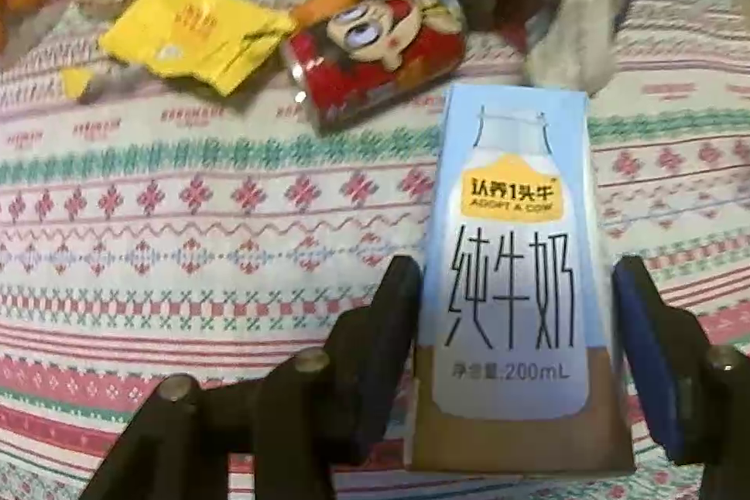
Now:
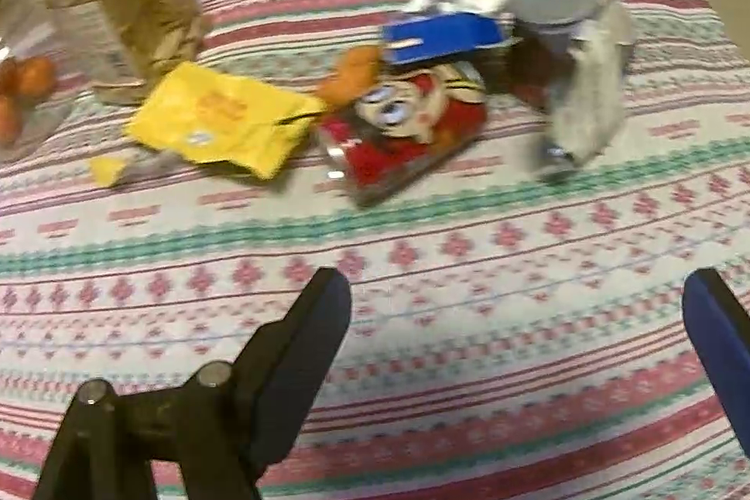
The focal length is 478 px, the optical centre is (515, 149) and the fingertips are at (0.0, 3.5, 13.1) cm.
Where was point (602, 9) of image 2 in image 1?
out of view
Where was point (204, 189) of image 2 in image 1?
[166, 105]
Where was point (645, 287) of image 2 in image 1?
[617, 252]
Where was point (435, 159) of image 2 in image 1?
[404, 90]
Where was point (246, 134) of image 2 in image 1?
[214, 50]
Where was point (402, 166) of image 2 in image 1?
[366, 91]
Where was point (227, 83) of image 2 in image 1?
out of view
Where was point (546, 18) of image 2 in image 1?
out of view
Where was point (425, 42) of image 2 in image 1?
out of view
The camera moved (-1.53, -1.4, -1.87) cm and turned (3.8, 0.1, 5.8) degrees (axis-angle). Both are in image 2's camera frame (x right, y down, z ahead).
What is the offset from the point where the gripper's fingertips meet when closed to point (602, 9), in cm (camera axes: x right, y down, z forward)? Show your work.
Same point in image 1: out of view, so can't triangulate
Depth ≈ 24.2 cm
Right of the camera ≈ 4.6 cm
Down from the camera ≈ -7.4 cm
Offset = (right, down, depth) − fingertips = (4.6, -7.4, 24.2) − (0.0, 3.5, 13.1) = (4.6, -10.9, 11.1) cm
Between the fingers? no
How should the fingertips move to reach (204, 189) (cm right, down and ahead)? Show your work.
Same point in image 1: (166, 105)
Lens distortion: too large to triangulate
Depth ≈ 22.9 cm
Right of the camera ≈ -17.7 cm
Down from the camera ≈ 2.3 cm
Offset = (right, down, depth) − fingertips = (-17.7, 2.3, 22.9) − (0.0, 3.5, 13.1) = (-17.7, -1.2, 9.8) cm
Between the fingers? no
